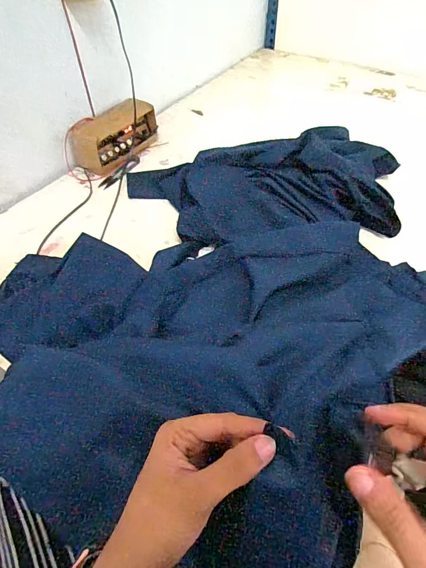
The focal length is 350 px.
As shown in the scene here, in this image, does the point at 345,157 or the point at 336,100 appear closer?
the point at 345,157

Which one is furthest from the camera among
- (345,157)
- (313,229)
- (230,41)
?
(230,41)

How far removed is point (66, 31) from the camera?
1.973ft

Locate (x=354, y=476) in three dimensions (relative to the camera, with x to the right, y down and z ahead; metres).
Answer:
(0.078, 0.106, 0.193)

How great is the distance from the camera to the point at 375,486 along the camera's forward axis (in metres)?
0.188

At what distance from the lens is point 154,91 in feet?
2.684

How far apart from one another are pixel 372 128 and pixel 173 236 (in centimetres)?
56.8

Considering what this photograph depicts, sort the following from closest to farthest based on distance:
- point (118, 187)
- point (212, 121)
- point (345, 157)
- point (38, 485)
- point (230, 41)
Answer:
point (38, 485)
point (345, 157)
point (118, 187)
point (212, 121)
point (230, 41)

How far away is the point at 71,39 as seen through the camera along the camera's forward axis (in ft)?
2.018

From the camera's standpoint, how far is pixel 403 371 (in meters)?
0.397

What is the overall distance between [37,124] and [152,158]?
21.9cm

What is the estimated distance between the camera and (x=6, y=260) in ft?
1.848

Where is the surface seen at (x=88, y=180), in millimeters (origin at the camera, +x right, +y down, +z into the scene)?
(-247, -206, 695)

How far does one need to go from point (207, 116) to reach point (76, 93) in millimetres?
318

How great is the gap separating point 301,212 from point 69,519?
1.736 ft

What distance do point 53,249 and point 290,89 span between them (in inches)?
30.06

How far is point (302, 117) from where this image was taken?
2.857 ft

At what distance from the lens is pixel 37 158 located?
0.668 meters

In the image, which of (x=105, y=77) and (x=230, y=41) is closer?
(x=105, y=77)

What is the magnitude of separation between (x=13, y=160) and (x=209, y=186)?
0.356m

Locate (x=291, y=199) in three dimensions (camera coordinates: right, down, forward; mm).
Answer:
(132, -142, 587)

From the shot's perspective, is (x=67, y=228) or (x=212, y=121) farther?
(x=212, y=121)

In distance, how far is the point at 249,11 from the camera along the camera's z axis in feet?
3.299
